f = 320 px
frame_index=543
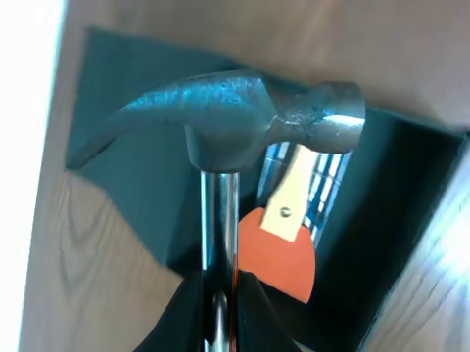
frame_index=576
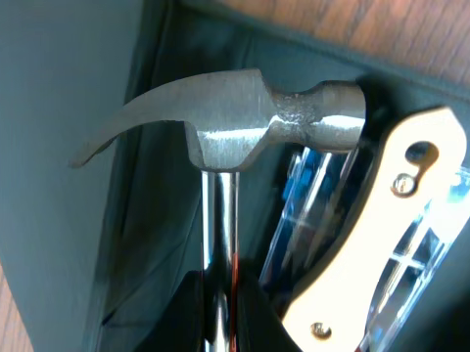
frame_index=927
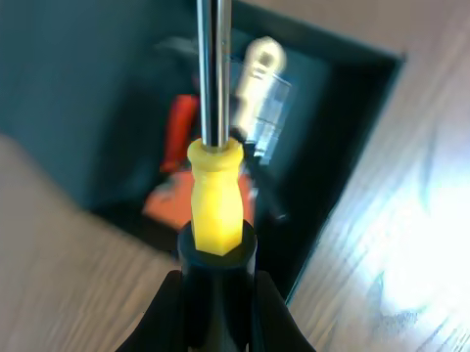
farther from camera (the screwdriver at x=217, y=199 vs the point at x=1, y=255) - The point at x=1, y=255
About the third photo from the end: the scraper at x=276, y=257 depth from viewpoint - 12.1 inches
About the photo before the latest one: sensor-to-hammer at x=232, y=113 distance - 2.9 inches
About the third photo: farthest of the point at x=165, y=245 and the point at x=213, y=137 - The point at x=165, y=245
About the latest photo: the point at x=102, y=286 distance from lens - 13.9 inches
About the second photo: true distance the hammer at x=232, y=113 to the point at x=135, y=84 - 4.7 inches
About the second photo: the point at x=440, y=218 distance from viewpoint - 5.4 inches
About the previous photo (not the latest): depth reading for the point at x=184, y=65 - 6.4 inches
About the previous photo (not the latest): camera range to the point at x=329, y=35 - 5.6 inches
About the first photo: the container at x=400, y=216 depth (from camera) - 11.2 inches
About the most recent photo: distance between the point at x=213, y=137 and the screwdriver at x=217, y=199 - 0.5 inches
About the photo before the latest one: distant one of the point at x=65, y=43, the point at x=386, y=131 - The point at x=65, y=43
